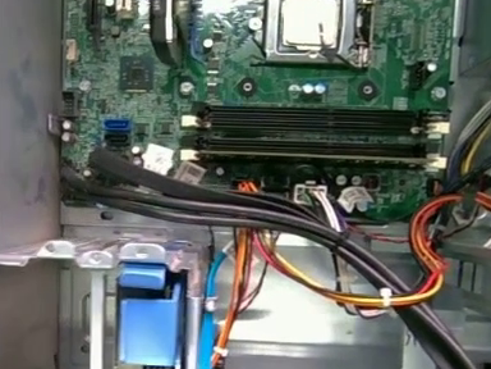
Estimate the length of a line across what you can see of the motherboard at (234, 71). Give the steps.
Physical span ≈ 24.4 cm
Endpoints: (64, 62), (448, 84)
Span in the image = √((448 - 64)² + (84 - 62)²) = 385 px
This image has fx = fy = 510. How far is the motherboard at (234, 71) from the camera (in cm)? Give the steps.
Depth = focal length · physical span / span in the image = 510 · 24.4 / 385 = 32.3 cm
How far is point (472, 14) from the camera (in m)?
0.308
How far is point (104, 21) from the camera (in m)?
0.323
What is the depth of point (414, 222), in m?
0.294
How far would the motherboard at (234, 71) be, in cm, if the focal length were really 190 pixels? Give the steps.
Depth = focal length · physical span / span in the image = 190 · 24.4 / 385 = 12.0 cm
